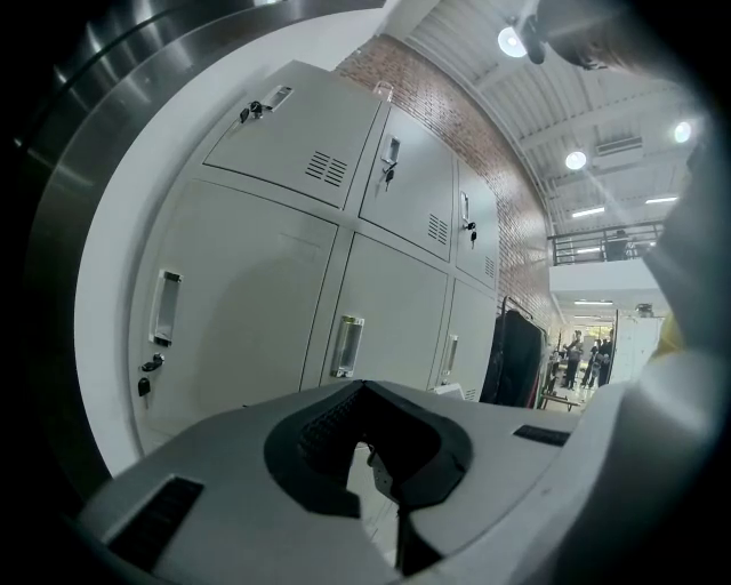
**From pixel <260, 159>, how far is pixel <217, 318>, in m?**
About 0.26 m

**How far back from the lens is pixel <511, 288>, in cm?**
About 158 cm

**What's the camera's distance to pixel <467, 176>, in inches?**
About 20 in

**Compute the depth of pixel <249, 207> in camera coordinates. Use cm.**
About 22 cm

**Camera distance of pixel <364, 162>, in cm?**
About 31 cm

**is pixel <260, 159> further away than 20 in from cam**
No

